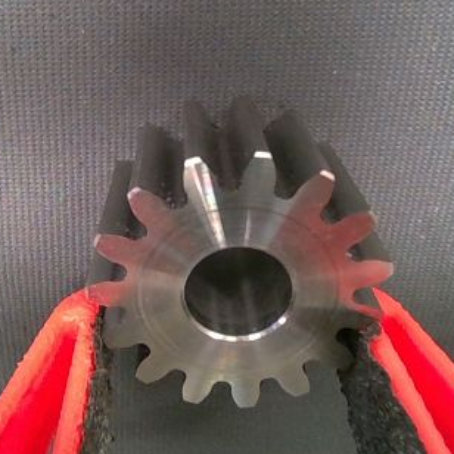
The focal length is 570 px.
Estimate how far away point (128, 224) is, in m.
0.077
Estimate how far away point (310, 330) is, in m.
0.079
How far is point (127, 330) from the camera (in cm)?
8.0
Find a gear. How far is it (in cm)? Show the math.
Location: (246, 267)
Edges: (201, 400), (286, 112)
Size in the image = sqrt((286 - 201)**2 + (400 - 112)**2) = 300 px
True size ~ 4.5 cm
Distance from the camera = focal length * true size / size in the image = 570 * 4.5 / 300 = 8.6 cm
